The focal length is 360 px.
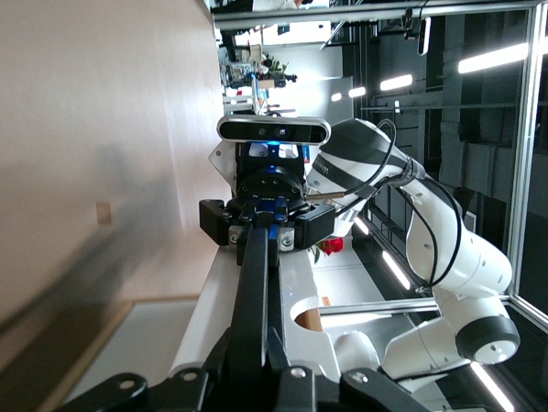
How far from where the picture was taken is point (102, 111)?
0.379m

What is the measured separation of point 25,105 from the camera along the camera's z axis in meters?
0.257

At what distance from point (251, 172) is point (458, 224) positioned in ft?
1.321

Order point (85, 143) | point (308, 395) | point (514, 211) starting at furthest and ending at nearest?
point (514, 211)
point (85, 143)
point (308, 395)

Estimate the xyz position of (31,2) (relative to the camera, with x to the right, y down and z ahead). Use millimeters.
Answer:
(-188, -158, 276)

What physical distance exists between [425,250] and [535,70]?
123.3 centimetres

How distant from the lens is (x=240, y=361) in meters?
0.127

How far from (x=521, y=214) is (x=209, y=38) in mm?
1424

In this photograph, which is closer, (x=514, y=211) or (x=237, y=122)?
(x=237, y=122)

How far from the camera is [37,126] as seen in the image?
0.269 m

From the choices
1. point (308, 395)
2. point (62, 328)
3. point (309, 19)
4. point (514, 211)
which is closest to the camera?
point (308, 395)

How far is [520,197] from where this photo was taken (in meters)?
1.473

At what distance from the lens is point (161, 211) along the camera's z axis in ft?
1.816

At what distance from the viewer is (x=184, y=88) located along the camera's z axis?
781 millimetres

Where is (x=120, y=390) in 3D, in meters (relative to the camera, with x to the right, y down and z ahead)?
(-0.048, 0.057, 0.108)

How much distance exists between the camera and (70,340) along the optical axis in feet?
0.939

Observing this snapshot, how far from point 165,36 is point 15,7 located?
0.435 m

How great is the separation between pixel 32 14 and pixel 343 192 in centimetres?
39.7

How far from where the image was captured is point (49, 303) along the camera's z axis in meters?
0.264

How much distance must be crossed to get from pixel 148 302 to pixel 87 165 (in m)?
0.161

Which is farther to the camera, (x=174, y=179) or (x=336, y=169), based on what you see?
(x=174, y=179)

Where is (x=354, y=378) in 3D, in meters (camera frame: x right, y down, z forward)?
(0.026, 0.055, 0.112)

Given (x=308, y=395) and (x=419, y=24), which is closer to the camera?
(x=308, y=395)
